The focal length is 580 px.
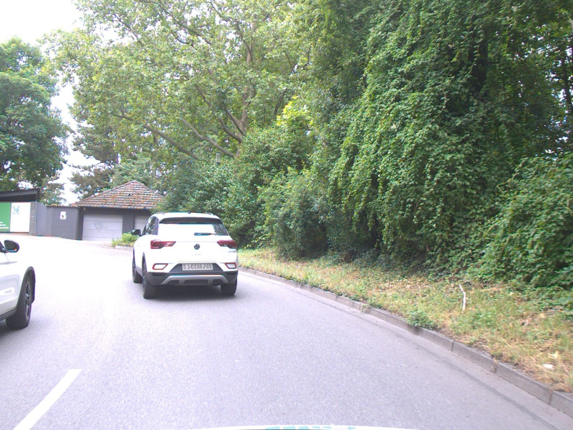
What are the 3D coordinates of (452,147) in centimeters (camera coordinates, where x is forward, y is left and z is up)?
(1025, -293, 114)

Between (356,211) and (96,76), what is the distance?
15.0m

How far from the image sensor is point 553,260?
7.93 metres

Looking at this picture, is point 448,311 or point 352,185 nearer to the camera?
point 448,311

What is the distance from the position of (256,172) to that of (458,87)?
10.8 meters

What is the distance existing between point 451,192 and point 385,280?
2058mm

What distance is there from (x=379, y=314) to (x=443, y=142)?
3.31 m

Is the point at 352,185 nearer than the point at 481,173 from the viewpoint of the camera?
No

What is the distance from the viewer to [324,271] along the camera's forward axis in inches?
532

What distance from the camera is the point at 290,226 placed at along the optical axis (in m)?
16.4

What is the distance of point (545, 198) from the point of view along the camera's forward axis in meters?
8.22

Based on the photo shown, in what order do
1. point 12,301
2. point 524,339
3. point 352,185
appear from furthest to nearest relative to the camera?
point 352,185
point 12,301
point 524,339

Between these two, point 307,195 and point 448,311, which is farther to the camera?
point 307,195

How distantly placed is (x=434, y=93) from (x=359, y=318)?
4.23 meters

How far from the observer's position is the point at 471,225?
406 inches

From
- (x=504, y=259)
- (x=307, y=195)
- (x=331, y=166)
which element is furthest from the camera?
(x=307, y=195)

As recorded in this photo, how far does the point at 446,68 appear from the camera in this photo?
34.9 feet

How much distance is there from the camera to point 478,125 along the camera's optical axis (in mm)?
11785

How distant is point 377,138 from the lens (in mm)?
11248

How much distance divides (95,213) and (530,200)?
33.5m

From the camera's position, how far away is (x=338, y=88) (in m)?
13.4

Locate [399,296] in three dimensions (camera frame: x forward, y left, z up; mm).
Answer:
(9328, -1812, -1247)

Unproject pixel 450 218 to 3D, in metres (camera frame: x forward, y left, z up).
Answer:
(10.39, -2.94, -0.06)
